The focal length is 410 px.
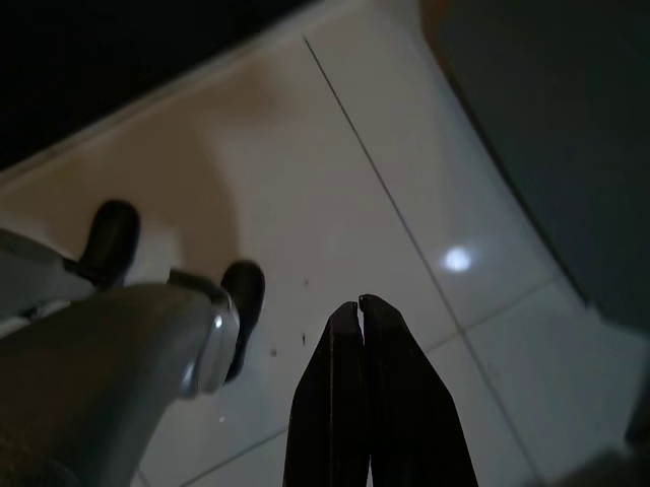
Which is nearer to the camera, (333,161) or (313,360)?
(313,360)

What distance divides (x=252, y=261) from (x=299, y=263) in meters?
0.07

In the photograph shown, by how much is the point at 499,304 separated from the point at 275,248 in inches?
15.19

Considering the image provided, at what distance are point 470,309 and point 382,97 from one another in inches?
14.96

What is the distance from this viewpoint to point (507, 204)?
68.8 centimetres

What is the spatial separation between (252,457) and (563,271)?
23.60 inches

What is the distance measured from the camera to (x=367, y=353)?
8.1cm

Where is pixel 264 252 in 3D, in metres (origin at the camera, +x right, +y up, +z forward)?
(-0.098, -0.023, 0.661)

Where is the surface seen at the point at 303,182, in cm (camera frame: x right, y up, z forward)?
(-3.6, 9.0, 66.6)

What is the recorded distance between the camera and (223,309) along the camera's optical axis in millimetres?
360

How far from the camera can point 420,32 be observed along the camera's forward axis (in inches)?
26.46

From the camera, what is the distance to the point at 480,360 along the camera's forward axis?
2.249ft

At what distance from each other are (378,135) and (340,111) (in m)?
0.07

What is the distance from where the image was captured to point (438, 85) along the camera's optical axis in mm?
676

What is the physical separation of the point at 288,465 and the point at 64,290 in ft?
1.66

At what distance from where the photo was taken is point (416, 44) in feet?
2.20

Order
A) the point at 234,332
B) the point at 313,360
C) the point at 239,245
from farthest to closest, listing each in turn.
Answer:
the point at 239,245
the point at 234,332
the point at 313,360

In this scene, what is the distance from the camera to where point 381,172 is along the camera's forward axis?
0.67 meters

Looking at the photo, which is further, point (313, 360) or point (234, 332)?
point (234, 332)

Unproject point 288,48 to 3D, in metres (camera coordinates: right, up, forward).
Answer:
(-0.059, 0.306, 0.661)

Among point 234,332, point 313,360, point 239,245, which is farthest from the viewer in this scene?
point 239,245

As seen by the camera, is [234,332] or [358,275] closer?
[234,332]

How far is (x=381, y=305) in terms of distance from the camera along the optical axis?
9.2cm
